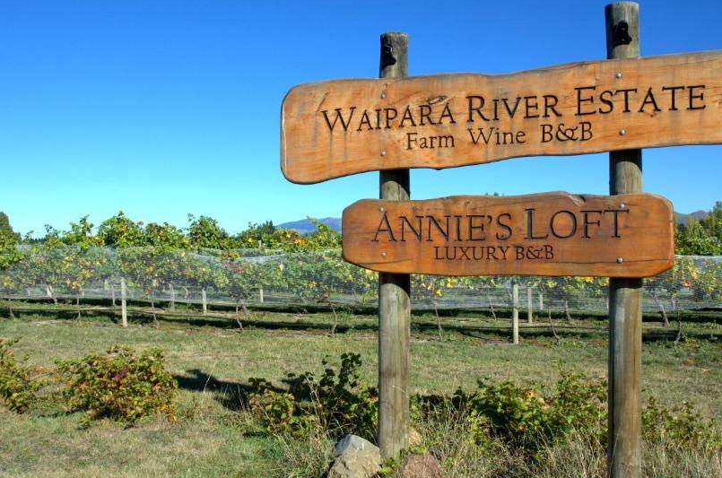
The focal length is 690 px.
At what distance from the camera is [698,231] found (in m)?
40.8

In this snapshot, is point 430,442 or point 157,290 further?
point 157,290

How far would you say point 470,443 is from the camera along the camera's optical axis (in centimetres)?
455

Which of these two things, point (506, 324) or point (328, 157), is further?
point (506, 324)

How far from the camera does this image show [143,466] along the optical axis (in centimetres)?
502

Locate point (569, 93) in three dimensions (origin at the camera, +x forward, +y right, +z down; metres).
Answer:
(4.20, 1.27, -0.88)

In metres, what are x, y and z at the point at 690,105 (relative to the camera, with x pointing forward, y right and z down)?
(3.93, 1.87, -0.76)

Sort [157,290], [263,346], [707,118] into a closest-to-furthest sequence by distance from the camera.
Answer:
[707,118] → [263,346] → [157,290]

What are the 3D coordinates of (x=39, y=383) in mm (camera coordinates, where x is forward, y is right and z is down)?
(7325, -3389, 1526)

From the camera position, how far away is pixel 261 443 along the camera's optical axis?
5.50m

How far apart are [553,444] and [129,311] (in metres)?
16.8

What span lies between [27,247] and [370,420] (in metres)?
19.5

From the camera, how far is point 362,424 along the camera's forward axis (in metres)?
5.31

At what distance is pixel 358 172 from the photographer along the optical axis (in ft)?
15.4

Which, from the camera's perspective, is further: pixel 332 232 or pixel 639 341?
pixel 332 232

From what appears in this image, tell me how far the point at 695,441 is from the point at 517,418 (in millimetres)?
1208

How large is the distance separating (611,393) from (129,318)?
54.3ft

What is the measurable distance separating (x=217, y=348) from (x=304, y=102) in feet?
29.3

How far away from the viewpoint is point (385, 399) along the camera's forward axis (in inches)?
183

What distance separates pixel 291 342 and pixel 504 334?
178 inches

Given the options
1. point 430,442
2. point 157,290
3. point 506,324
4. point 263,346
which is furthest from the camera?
point 157,290

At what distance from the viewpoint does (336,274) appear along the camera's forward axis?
1713cm

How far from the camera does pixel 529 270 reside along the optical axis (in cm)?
424
